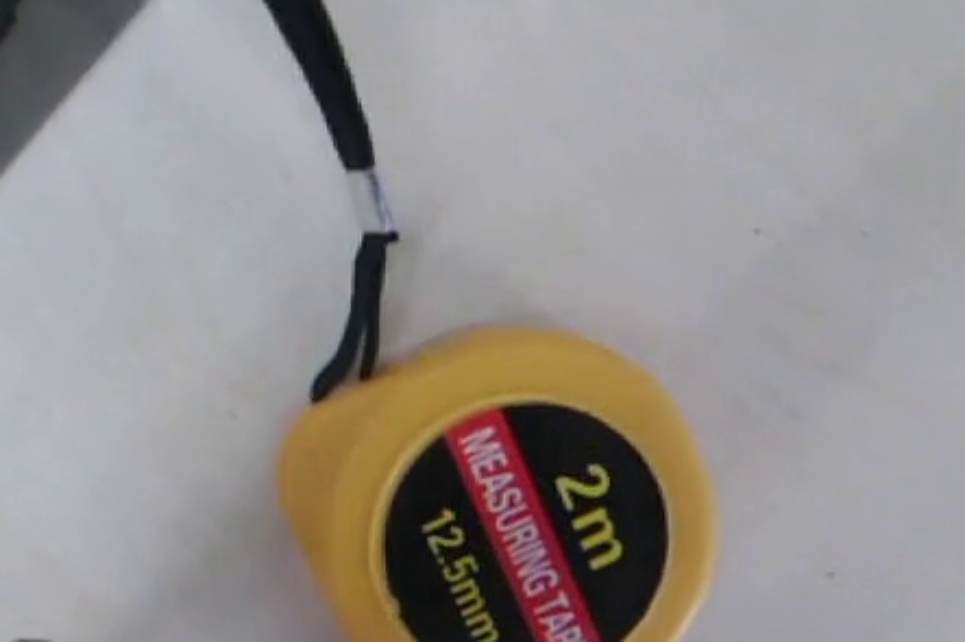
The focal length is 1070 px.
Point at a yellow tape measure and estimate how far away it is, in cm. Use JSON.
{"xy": [497, 503], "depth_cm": 15.8}
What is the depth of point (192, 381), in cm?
16.9
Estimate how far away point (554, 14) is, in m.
0.164
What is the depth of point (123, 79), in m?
0.160
